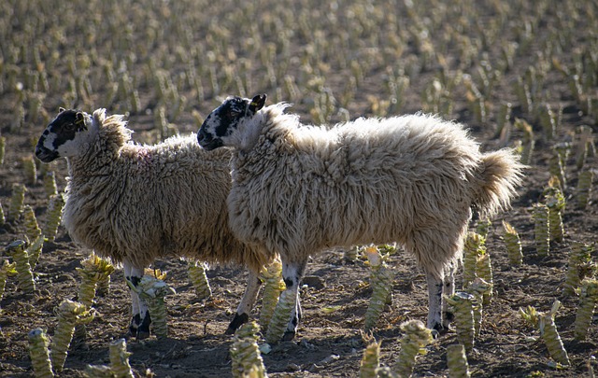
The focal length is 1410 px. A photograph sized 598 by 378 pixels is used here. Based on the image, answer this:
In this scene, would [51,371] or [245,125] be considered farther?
[245,125]

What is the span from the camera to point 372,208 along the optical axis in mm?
13500

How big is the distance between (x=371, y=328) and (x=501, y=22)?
35.5 meters

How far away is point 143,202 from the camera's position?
571 inches

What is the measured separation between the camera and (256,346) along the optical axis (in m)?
10.3

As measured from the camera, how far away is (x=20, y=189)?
20.4m

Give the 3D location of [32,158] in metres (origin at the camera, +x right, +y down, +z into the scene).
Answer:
(-4.53, -0.52, 23.98)

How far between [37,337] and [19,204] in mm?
9718

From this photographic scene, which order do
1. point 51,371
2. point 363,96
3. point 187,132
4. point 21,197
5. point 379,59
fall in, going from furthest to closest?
point 379,59, point 363,96, point 187,132, point 21,197, point 51,371

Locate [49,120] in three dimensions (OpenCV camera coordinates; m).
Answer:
(-5.11, -1.39, 28.91)

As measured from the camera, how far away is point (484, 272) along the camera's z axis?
14273 mm

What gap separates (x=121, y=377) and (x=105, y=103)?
22.2 m

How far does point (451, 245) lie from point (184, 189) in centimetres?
290

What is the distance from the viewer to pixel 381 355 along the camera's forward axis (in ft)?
40.6

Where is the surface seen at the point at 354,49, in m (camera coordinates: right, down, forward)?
(1.74, -4.35, 44.22)

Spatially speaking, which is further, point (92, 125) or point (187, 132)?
point (187, 132)

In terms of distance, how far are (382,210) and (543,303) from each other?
215 centimetres

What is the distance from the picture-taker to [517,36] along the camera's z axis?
45.6 meters

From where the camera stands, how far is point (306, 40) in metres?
47.5

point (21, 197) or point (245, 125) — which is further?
point (21, 197)

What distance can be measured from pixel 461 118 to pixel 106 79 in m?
11.2

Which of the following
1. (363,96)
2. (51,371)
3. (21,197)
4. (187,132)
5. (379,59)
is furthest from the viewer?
(379,59)

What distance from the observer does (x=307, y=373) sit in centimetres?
1178
